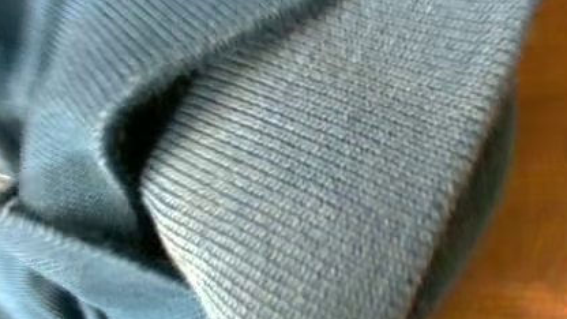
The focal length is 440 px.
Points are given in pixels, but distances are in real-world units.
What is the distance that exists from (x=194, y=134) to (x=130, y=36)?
0.028 meters

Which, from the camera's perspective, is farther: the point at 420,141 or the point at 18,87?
the point at 18,87

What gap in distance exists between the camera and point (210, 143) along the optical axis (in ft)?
0.293

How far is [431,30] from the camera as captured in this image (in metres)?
0.088

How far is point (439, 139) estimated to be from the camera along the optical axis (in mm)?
81

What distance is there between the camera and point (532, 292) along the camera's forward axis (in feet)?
0.327

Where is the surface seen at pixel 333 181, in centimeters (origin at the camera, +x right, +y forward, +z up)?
(0.9, 8.2, -0.4)

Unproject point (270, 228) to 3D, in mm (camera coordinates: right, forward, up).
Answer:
(-2, 81, -13)

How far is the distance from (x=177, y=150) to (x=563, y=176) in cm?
8.4

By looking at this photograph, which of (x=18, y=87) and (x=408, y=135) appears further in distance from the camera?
(x=18, y=87)

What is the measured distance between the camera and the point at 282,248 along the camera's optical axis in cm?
7.9

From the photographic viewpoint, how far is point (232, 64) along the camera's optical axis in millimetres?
91

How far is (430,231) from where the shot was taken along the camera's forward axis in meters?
0.077

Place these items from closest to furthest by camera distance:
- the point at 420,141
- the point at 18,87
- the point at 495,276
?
the point at 420,141, the point at 495,276, the point at 18,87

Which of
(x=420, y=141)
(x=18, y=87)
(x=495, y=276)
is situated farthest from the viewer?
(x=18, y=87)

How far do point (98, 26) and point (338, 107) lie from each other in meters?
0.060

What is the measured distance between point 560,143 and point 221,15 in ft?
0.258

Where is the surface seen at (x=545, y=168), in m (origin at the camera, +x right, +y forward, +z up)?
(0.060, 0.097, -0.002)

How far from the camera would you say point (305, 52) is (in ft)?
0.289

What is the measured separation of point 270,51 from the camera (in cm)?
8.9

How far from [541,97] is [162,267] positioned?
0.099 meters
